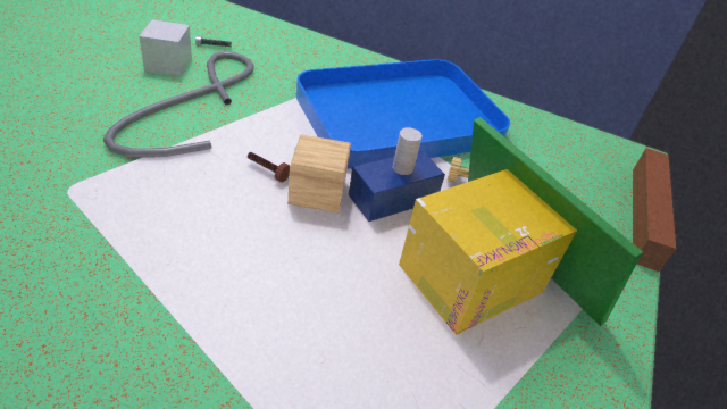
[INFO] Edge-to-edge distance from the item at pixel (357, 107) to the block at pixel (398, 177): 2 centimetres
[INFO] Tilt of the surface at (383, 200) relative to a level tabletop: 90 deg
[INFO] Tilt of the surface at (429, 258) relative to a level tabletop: 90 deg
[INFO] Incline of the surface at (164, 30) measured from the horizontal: 0 deg
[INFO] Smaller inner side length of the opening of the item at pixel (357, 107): 12 centimetres
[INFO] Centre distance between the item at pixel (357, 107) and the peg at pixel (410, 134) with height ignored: 11 centimetres
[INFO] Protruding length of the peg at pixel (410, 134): 3 centimetres
